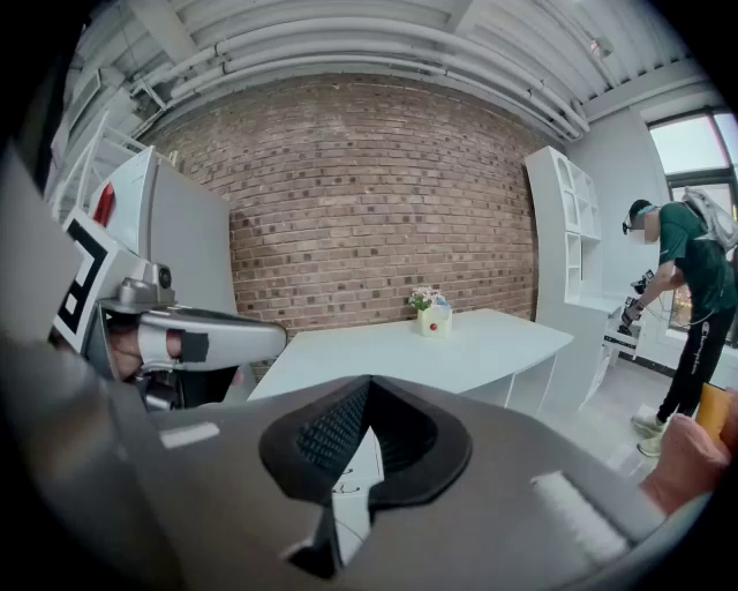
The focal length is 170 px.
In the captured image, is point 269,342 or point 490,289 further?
point 490,289

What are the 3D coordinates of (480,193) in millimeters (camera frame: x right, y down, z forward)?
(721, -658, 953)

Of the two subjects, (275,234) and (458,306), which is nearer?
(275,234)

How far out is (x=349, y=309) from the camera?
94.9 cm

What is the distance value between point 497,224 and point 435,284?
0.644m

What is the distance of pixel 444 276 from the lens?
0.997 meters

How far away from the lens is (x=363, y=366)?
21.85 inches

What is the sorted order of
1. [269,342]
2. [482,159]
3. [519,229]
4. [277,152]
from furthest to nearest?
[519,229], [482,159], [277,152], [269,342]

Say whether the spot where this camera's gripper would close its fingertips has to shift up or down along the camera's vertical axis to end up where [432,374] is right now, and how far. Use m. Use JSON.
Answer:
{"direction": "down", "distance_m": 0.190}

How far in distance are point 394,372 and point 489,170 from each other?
1.412 m

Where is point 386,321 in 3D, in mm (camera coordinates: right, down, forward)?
(88, 166, 987)

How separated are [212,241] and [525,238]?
77.30 inches

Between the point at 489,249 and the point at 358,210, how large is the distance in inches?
34.76

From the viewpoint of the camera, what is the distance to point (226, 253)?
739mm

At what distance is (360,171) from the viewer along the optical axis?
2.780 ft

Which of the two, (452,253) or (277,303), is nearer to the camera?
(277,303)

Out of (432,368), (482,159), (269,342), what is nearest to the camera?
(269,342)

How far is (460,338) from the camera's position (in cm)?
67.8

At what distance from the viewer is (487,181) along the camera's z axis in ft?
3.112

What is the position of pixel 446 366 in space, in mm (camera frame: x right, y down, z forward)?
(238, 233, 501)

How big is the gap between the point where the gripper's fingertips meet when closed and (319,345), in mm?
692

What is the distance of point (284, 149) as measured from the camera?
769mm

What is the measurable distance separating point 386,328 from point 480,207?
3.218 ft

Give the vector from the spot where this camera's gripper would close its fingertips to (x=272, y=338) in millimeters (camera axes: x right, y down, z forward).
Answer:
(-67, -18, 11)

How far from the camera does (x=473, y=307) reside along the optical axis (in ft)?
3.463

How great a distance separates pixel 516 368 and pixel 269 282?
1.134 m

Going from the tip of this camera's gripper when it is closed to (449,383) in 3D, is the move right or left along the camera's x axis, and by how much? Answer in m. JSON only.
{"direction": "right", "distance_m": 0.218}
